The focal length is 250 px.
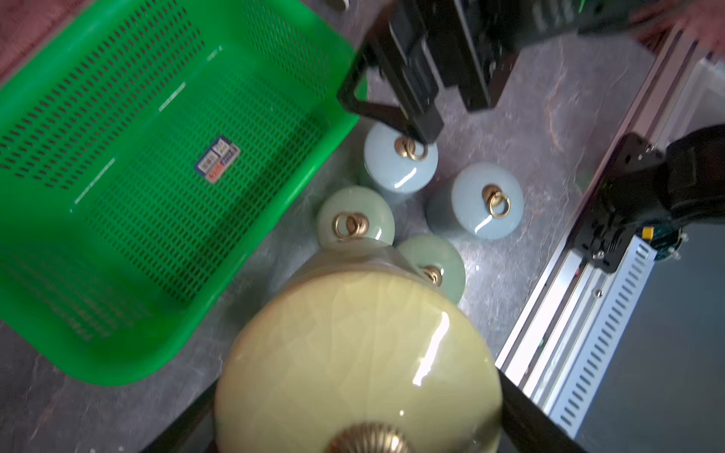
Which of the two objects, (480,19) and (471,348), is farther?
(480,19)

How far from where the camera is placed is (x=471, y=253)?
0.346 m

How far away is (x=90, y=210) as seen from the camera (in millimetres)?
315

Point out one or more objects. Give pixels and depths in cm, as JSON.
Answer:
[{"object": "yellow-green tea canister", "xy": [353, 353], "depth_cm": 5.8}]

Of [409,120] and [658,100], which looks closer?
[409,120]

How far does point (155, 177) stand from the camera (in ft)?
1.069

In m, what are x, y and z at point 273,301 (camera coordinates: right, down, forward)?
(-0.021, 0.018, 0.062)

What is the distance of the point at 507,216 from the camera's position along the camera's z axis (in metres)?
0.260

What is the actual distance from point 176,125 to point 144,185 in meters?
0.083

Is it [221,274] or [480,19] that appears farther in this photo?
[221,274]

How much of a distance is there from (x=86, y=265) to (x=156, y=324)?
0.105 metres

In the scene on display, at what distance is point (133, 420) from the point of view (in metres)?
0.290

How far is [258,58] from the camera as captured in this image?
35.6cm

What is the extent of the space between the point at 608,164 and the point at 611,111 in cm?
8.3

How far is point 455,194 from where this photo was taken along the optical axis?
10.45 inches

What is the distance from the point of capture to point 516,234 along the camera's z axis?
1.162ft

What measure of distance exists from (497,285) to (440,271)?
5.84 inches

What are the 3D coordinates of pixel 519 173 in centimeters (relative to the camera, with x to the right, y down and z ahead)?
(23.1, -6.9, 36.7)
